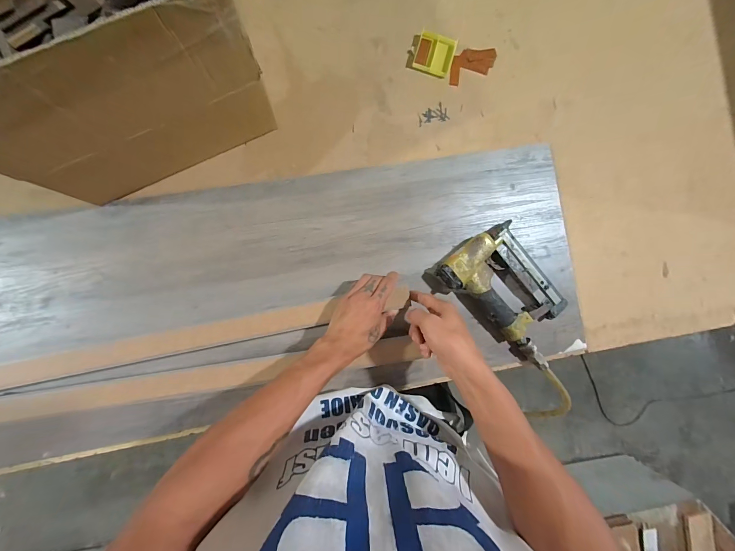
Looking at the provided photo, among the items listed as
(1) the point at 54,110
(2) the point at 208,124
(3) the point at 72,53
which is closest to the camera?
(3) the point at 72,53

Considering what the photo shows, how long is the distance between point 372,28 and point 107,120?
44.4 cm

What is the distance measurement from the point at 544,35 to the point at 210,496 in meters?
0.858

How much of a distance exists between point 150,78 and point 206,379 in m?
0.391

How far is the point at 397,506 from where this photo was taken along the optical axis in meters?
0.269

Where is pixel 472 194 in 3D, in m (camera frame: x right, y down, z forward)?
(0.182, -0.141, 0.539)

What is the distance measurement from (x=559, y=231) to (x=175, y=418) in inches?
27.89

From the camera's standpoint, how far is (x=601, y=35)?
1.896 ft

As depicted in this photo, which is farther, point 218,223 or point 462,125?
point 462,125

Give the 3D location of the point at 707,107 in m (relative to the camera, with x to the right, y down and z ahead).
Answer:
(0.665, -0.329, 0.605)

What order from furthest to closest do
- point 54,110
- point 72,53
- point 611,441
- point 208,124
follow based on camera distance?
point 611,441 → point 208,124 → point 54,110 → point 72,53

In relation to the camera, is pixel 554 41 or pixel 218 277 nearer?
pixel 218 277

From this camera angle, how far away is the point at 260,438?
0.338 metres

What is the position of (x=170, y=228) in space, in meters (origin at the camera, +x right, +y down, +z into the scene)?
(-0.309, -0.073, 0.485)

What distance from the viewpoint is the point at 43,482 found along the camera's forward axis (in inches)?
49.80

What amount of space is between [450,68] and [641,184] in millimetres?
428

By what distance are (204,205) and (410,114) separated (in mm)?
377

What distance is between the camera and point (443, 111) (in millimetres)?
548

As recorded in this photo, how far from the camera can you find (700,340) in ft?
5.645

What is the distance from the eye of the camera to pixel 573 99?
57.4cm

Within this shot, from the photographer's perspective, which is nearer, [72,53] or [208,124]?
[72,53]

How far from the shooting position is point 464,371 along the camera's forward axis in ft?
1.223

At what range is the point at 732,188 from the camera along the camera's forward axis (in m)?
0.604
